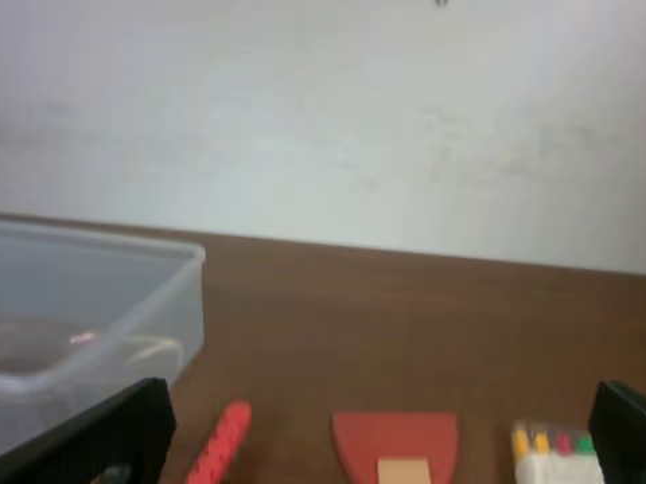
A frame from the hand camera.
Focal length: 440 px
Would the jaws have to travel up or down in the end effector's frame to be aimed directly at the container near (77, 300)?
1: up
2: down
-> 2: down
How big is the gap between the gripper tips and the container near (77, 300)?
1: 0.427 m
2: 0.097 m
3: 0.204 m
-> 1: 0.427 m
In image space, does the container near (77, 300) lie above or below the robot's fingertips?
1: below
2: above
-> 2: above
